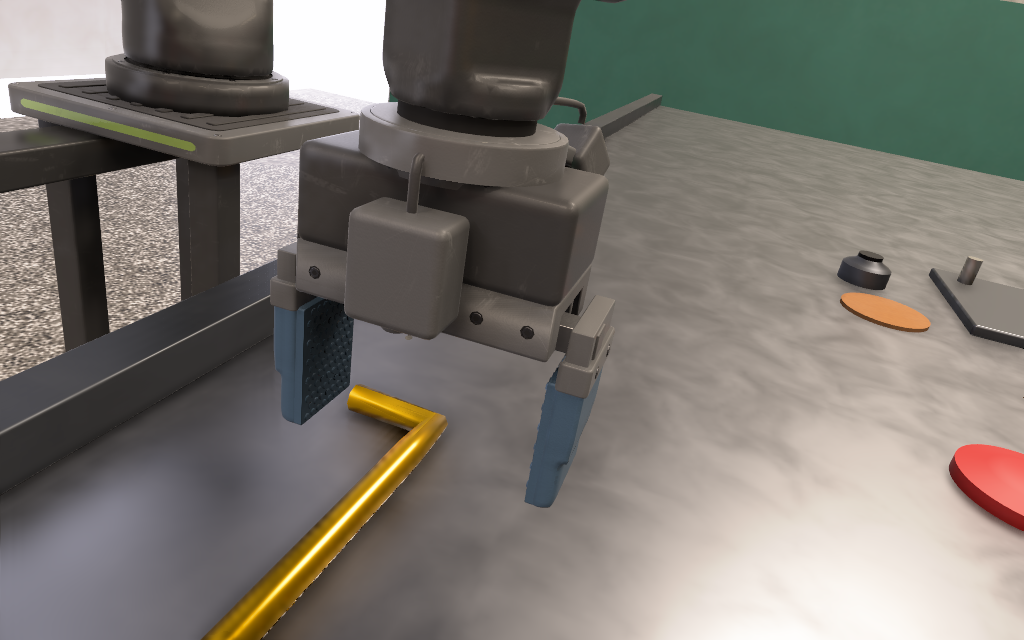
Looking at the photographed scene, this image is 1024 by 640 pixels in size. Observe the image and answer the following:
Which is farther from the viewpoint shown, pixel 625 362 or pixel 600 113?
pixel 600 113

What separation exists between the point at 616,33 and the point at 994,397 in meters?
4.405

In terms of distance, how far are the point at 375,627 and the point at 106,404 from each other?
0.177m

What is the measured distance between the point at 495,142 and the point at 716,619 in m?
0.222

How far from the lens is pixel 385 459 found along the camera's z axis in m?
0.335

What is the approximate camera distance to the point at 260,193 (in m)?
3.296

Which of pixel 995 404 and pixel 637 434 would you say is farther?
pixel 995 404

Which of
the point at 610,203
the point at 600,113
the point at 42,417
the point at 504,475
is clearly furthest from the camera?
the point at 600,113

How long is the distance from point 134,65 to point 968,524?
0.624 metres

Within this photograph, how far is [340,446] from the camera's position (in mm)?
362

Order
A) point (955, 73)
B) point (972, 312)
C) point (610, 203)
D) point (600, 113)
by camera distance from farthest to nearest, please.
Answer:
point (600, 113)
point (955, 73)
point (610, 203)
point (972, 312)

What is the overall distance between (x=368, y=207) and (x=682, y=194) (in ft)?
2.975

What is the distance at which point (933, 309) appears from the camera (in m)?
0.739

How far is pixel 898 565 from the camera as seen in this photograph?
34.9 cm

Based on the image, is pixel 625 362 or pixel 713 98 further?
pixel 713 98

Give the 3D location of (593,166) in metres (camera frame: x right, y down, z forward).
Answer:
(0.037, -0.070, 0.315)

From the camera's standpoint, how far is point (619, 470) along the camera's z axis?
15.09 inches

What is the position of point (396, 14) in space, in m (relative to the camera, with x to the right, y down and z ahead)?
(-0.035, -0.093, 0.213)

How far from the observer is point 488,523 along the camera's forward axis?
32.8 centimetres

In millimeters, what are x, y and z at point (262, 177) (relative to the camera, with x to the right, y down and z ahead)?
(-1270, -725, 3536)

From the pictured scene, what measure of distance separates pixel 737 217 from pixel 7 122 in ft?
13.551

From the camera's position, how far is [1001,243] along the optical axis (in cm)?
110.8

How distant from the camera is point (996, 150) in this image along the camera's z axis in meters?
4.070
